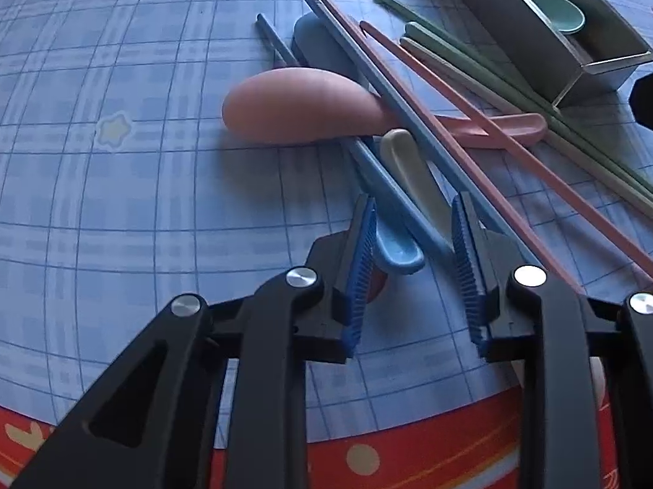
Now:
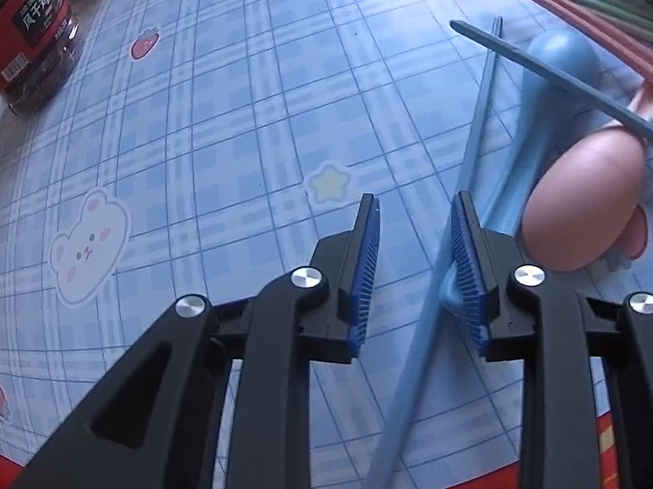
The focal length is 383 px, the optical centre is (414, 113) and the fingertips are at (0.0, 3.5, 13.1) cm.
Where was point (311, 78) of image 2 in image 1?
[147, 39]
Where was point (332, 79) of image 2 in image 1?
[161, 44]
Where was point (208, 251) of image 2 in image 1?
[15, 155]
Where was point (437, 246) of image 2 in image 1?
[167, 212]
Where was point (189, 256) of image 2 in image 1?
[2, 154]
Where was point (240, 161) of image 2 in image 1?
[65, 89]
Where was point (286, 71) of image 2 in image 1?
[133, 27]
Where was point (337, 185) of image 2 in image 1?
[118, 133]
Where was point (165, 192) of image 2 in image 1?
[9, 97]
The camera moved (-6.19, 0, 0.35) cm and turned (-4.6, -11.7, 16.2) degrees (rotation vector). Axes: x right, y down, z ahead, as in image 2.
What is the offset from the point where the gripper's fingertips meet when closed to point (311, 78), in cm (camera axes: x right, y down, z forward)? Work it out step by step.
Match in image 1: (147, 39)
Lens distortion: too large to triangulate
Depth by eye ≈ 18.1 cm
Right of the camera = (x - centre x) · depth / focal length = (311 - 414) · 18.1 / 383 = -4.9 cm
Down from the camera = (y - centre y) · depth / focal length = (78 - 113) · 18.1 / 383 = -1.7 cm
Offset = (right, down, depth) - fingertips = (-4.9, -1.7, 18.1) - (0.0, 3.5, 13.1) = (-4.9, -5.2, 5.0) cm
Is that point where the fingertips would close? no
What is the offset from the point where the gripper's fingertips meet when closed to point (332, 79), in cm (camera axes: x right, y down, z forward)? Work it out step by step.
Match in image 1: (161, 44)
Lens distortion: too large to triangulate
Depth by eye ≈ 18.0 cm
Right of the camera = (x - centre x) · depth / focal length = (332 - 414) · 18.0 / 383 = -3.9 cm
Down from the camera = (y - centre y) · depth / focal length = (79 - 113) · 18.0 / 383 = -1.6 cm
Offset = (right, down, depth) - fingertips = (-3.9, -1.6, 18.0) - (0.0, 3.5, 13.1) = (-3.9, -5.1, 4.9) cm
Is that point where the fingertips would close? no
